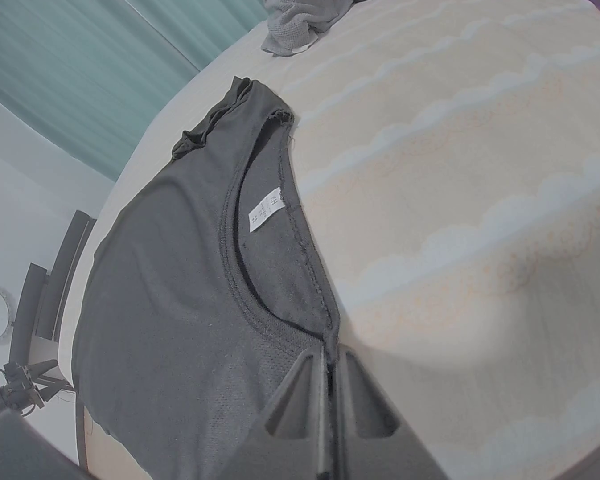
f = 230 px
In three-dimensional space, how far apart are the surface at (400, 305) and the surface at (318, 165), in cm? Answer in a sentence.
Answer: The straight-line distance between the surface at (400, 305) and the surface at (318, 165) is 10 cm.
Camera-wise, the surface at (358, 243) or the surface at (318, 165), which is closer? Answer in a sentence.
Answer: Between the surface at (358, 243) and the surface at (318, 165), the one closer to the camera is the surface at (358, 243).
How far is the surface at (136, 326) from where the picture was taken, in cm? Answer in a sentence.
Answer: The range from the camera to the surface at (136, 326) is 20 cm.
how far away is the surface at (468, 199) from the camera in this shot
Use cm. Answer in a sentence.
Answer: The distance from the camera to the surface at (468, 199) is 8 cm.
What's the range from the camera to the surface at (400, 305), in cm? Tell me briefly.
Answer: The surface at (400, 305) is at a depth of 8 cm.
